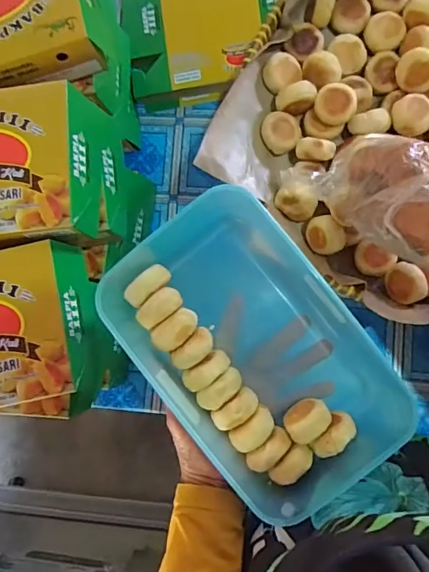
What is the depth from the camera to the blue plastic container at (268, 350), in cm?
38.3
